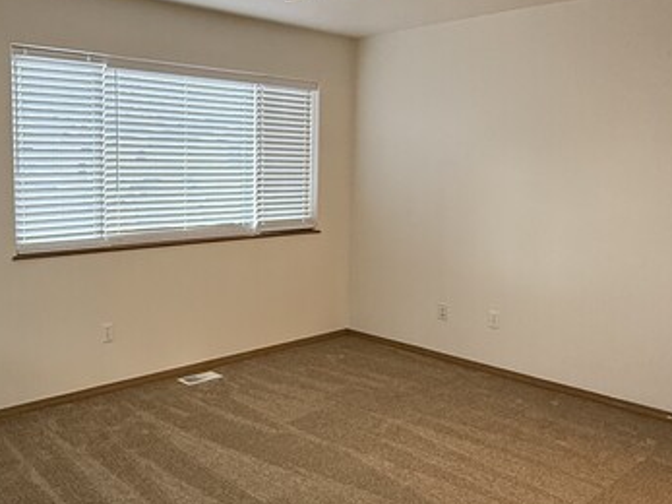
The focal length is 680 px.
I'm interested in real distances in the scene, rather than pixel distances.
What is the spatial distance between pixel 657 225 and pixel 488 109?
4.37 feet

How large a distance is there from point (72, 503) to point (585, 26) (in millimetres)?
3961

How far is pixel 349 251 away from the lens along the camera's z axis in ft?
19.3

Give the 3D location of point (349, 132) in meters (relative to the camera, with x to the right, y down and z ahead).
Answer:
(0.08, -1.00, 5.72)

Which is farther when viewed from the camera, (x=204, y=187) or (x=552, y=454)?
(x=204, y=187)

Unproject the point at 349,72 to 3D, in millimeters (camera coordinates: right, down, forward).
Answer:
(84, -1494, 5653)

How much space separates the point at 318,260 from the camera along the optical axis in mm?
5619

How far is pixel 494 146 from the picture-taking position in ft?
16.1

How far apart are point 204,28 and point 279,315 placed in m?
2.23

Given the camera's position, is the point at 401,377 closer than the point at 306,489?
No

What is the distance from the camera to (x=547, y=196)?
4692mm

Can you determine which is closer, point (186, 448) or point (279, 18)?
point (186, 448)

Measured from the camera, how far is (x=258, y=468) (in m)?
3.35

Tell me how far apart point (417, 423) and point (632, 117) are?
222 cm

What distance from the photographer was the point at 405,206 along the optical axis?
5450 mm

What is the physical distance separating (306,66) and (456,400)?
2.71m

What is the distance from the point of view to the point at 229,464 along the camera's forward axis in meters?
3.37

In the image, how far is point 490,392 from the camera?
4650 mm

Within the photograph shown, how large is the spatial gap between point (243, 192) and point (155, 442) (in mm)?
2093

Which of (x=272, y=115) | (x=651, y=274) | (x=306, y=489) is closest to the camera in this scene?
(x=306, y=489)

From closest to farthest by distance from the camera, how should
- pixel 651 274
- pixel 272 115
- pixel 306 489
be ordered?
pixel 306 489, pixel 651 274, pixel 272 115

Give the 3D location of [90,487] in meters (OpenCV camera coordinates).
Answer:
(-1.14, 1.08, 3.03)

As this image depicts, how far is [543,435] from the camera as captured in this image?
3.97 metres
